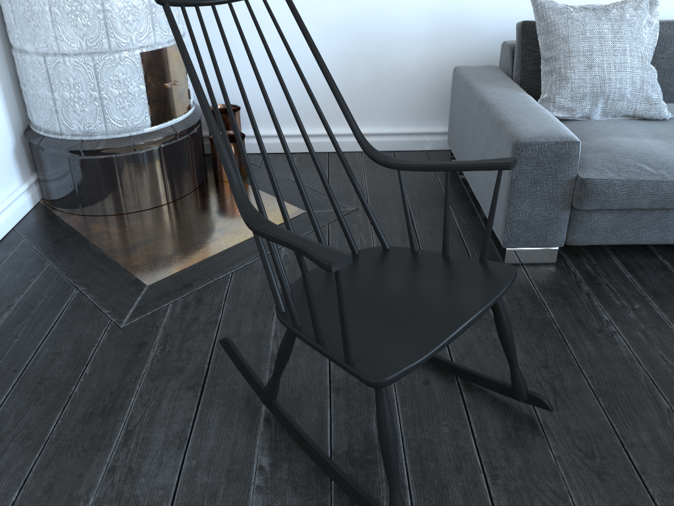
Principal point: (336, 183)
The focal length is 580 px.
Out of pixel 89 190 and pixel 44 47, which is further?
pixel 89 190

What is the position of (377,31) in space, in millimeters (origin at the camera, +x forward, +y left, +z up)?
(2850, -199, 746)

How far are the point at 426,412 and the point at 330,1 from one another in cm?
198

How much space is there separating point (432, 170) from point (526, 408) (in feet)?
2.17

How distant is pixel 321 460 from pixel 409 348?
41 centimetres

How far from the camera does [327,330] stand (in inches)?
47.8

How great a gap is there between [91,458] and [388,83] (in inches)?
84.5

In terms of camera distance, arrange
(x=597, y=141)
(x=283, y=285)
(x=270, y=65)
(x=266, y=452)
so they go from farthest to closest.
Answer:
(x=270, y=65), (x=597, y=141), (x=266, y=452), (x=283, y=285)

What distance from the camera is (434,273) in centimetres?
140

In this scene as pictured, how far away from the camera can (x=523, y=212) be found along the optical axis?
197 centimetres

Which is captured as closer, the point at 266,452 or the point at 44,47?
the point at 266,452

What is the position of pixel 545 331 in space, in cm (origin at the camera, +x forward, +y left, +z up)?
(175, -63, -45)

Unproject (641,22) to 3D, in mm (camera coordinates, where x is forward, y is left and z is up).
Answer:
(2323, -1220, 648)

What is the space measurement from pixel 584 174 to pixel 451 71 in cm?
118

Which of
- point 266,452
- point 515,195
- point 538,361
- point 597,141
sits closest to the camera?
point 266,452

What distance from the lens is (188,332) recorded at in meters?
1.77

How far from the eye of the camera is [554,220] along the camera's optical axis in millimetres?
1988

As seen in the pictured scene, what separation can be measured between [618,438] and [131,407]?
122cm

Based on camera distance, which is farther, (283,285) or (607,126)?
(607,126)

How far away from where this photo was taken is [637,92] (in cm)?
226

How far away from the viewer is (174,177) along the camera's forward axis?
255 cm

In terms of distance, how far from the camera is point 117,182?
241 centimetres

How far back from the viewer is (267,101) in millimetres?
1464
